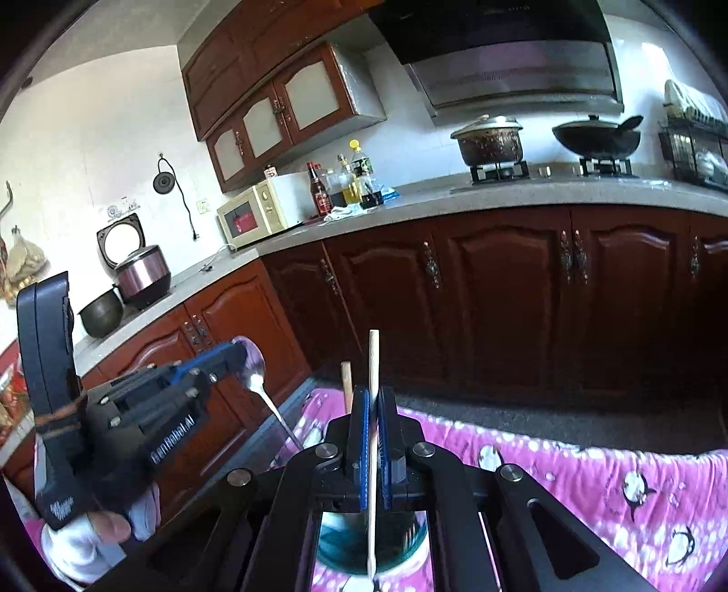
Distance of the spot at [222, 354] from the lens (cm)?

17.8 cm

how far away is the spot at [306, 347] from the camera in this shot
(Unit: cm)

139.9 cm

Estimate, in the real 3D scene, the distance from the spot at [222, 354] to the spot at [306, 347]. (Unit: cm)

124.1 cm

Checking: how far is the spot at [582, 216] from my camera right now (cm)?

50.8 cm

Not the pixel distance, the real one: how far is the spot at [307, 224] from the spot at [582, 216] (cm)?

108.7 cm

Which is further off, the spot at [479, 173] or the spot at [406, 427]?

The spot at [479, 173]

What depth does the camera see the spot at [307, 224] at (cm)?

121.2 cm

